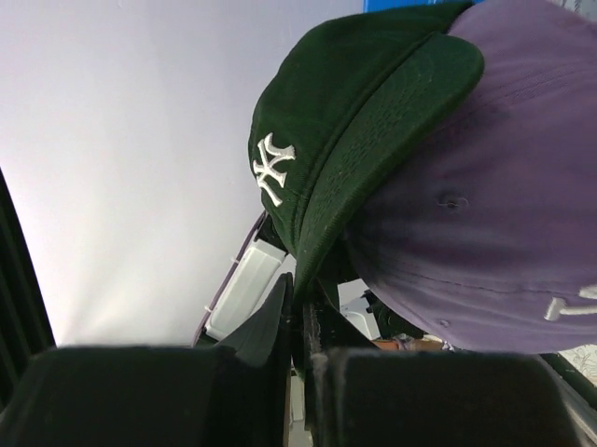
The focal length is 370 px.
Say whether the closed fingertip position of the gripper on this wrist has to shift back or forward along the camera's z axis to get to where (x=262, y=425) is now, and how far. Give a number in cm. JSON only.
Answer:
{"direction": "back", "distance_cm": 9.4}

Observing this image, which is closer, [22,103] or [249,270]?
[249,270]

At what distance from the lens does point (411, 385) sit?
32 millimetres

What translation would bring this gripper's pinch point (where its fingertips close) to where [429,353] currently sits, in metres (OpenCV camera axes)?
(0.013, -0.007, -0.115)

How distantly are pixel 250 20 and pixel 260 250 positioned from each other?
1.608 feet

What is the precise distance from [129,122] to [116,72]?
10.2cm

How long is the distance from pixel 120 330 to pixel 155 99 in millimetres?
607

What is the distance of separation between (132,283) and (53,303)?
220 mm

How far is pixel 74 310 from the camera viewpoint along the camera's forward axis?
943mm

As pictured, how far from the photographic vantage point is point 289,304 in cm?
10.7

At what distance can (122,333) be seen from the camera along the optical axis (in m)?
0.974

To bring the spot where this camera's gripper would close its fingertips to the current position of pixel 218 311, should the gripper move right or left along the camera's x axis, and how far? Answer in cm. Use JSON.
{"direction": "left", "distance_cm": 13.0}

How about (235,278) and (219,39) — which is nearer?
(235,278)

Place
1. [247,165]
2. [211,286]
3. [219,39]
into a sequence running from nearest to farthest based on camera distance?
[219,39] → [247,165] → [211,286]

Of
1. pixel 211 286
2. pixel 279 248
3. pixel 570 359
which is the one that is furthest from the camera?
pixel 211 286

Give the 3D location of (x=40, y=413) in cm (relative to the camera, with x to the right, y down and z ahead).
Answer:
(-2.2, 1.6, 3.1)

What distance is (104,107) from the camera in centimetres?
77.5

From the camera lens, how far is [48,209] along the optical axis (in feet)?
2.783

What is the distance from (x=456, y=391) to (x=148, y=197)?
901 mm

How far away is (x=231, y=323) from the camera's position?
22.94 inches

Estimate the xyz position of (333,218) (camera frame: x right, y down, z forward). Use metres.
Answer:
(0.009, -0.003, 0.103)

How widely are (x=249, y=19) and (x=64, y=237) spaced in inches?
26.00

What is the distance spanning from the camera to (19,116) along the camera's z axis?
77.5 cm

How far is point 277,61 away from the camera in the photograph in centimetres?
75.8

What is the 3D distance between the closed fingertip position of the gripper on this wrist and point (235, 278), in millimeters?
427

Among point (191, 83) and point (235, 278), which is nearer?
point (235, 278)

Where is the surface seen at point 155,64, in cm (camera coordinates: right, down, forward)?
(-30.4, -33.9, 75.0)
